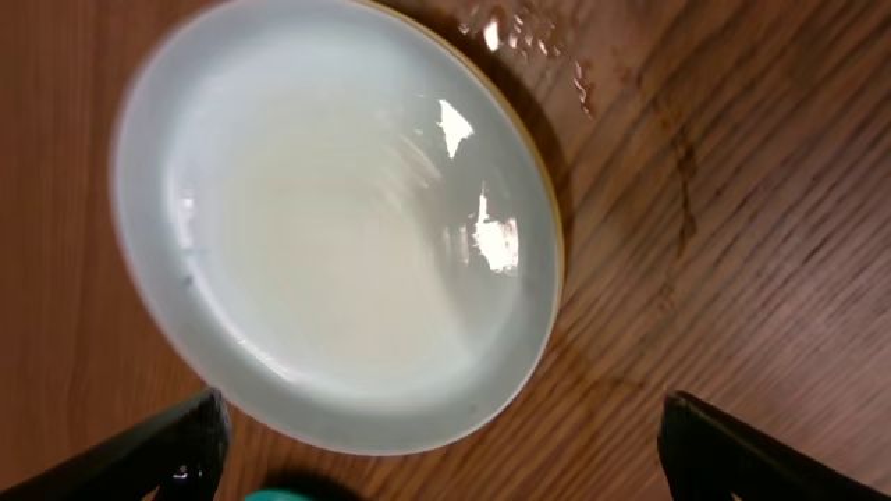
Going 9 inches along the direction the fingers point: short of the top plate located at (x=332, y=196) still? No
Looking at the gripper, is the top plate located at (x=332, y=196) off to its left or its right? left
